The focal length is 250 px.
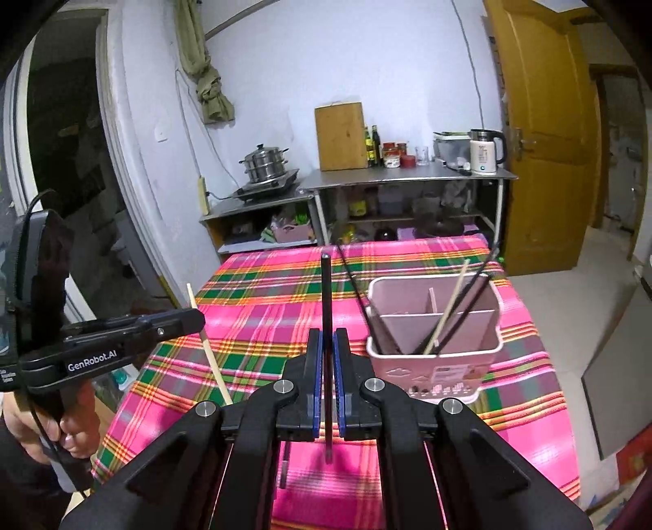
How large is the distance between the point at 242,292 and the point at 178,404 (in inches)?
12.23

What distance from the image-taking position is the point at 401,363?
0.237 meters

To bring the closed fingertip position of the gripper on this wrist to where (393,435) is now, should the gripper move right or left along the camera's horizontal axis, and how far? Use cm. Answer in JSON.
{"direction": "right", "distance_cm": 1.8}

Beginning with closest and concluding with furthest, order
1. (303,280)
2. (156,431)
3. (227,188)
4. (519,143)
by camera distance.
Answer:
1. (156,431)
2. (303,280)
3. (519,143)
4. (227,188)

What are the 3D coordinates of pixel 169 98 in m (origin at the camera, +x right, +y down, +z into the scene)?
(-0.922, -1.043, 0.995)

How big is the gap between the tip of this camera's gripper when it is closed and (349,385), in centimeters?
4.7

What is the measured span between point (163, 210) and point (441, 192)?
1666mm

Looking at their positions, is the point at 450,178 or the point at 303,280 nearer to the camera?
the point at 303,280

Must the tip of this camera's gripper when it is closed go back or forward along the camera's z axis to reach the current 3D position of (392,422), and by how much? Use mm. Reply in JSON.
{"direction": "back", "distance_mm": 67}

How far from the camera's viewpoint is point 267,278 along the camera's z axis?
62.2 centimetres

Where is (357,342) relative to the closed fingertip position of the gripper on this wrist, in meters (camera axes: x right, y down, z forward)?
(0.051, 0.073, 0.264)

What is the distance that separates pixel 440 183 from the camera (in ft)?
4.616

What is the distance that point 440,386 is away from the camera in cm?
25.3

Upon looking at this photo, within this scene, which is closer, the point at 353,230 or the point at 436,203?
the point at 436,203

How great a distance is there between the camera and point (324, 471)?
0.231 meters

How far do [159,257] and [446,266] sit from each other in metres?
1.409

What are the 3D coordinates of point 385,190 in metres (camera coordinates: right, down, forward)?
(0.384, -0.529, 1.488)

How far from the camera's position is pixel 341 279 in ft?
1.809

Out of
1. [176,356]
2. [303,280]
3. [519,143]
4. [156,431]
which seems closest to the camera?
[156,431]

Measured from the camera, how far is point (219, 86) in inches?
49.78

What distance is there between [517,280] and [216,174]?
2.185 m

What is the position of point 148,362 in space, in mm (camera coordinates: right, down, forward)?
(-385, 193, 427)

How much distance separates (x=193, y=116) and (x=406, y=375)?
175.4 centimetres

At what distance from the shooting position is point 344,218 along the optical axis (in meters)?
1.621

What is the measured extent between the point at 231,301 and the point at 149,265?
158.8cm

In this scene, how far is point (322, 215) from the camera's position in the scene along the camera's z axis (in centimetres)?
133.7

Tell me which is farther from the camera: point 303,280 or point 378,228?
point 378,228
